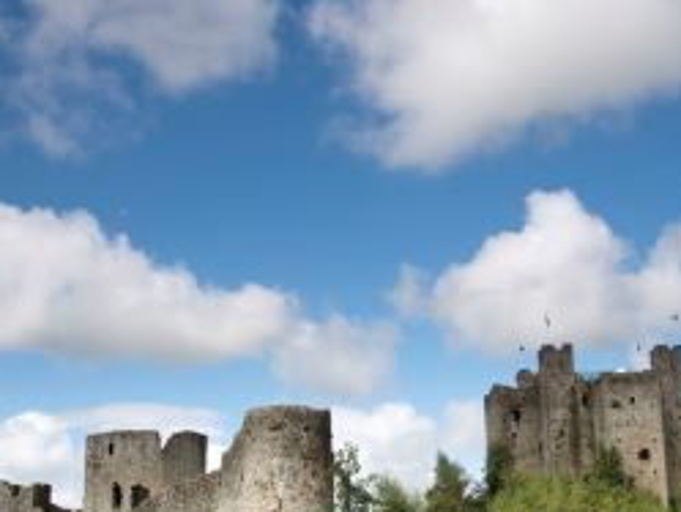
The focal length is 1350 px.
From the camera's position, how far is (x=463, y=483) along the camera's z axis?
49.2 meters

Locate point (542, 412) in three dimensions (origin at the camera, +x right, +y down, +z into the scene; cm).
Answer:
(875, 677, 5786)

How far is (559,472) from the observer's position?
55.1m

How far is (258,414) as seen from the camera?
126 ft

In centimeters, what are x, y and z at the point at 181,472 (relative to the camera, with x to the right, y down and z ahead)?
(-538, 738, 4596)

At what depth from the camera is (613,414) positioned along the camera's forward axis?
184ft

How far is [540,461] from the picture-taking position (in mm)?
57334

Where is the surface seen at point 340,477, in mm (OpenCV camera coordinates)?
(6, 6317, 38191)

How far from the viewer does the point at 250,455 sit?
3821 cm

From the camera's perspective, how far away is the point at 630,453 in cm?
5539

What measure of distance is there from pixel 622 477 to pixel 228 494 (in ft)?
68.3

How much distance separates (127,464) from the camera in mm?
46113

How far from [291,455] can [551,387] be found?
2238 cm

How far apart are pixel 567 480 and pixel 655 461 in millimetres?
9849

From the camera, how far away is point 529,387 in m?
59.2
